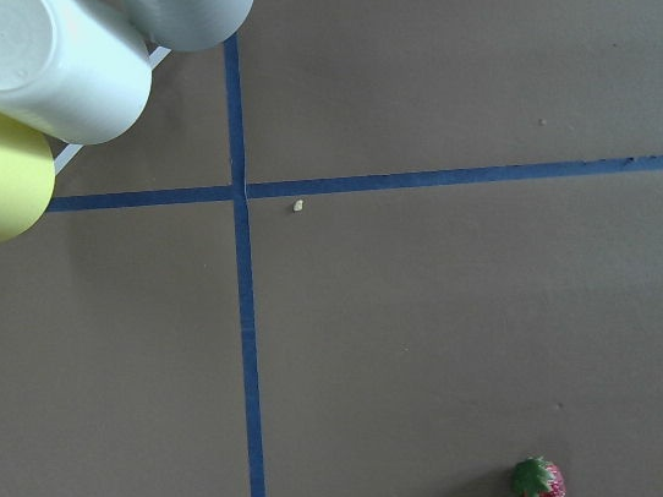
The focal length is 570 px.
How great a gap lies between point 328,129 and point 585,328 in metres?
0.218

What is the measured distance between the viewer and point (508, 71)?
387mm

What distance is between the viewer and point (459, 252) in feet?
1.262

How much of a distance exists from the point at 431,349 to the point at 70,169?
10.66 inches

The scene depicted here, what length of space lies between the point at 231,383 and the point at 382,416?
0.339 ft

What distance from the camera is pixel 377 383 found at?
382 mm

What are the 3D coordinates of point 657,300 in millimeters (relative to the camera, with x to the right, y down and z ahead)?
(219, 35, 388)

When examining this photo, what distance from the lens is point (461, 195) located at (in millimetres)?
385

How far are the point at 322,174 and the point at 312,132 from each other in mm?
29

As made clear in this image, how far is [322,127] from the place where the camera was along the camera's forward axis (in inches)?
15.08

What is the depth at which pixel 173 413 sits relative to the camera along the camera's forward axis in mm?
378

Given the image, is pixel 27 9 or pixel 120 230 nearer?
pixel 27 9

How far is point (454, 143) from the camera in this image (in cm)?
38.5

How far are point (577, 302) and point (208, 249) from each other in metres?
0.250

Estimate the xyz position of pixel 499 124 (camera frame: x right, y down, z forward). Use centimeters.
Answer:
(11.2, -8.3, 38.6)

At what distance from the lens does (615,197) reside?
1.274 feet

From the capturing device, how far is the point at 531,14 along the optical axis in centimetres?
38.8

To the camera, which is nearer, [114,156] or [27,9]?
[27,9]

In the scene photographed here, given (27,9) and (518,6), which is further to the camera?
(518,6)

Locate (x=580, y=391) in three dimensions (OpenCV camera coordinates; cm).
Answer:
(16.7, 9.6, 38.6)

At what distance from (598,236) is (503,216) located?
66 millimetres
